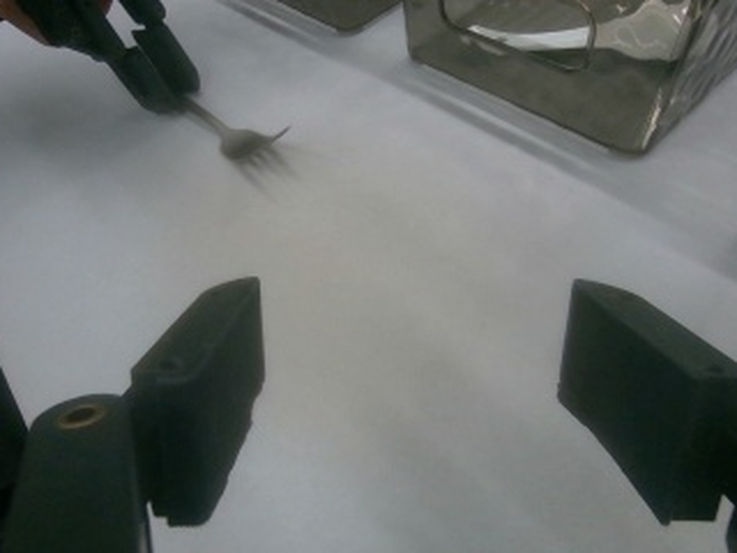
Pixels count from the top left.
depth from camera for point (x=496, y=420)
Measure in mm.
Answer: roughly 169 millimetres
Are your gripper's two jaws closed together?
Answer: No, the two jaws are wide apart with a gap between them.
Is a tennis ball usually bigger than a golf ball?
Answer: Yes, a tennis ball is usually bigger than a golf ball.
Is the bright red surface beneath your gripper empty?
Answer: The surface beneath my gripper is white or pale grey rather than bright red, and the area between my jaws is empty.
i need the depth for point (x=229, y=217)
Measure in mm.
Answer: roughly 244 millimetres
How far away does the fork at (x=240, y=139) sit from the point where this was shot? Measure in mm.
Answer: roughly 277 millimetres
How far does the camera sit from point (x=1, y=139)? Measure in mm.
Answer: roughly 313 millimetres
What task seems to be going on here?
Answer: Picking up or sorting cutlery
